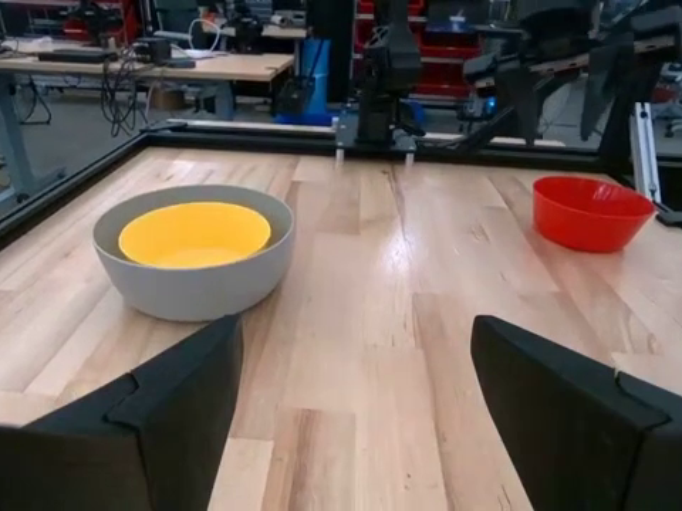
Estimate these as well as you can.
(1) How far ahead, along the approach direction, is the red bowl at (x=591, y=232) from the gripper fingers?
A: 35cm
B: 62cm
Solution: A
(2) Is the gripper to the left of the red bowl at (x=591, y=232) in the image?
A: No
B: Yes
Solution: B
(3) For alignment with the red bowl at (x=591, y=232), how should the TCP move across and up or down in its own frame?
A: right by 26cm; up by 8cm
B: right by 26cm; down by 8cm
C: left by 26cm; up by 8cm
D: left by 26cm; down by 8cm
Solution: B
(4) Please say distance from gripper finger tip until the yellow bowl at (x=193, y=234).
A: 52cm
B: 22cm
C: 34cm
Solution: C
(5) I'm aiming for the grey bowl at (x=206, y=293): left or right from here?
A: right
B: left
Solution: B
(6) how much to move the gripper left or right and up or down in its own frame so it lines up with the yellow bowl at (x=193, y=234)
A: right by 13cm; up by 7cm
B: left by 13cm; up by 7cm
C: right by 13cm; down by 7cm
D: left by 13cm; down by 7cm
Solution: D
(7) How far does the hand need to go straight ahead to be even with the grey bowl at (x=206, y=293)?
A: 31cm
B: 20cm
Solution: B
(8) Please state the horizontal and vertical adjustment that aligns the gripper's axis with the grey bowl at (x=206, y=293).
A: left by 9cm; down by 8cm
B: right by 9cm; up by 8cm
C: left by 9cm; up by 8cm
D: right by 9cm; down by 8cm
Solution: A
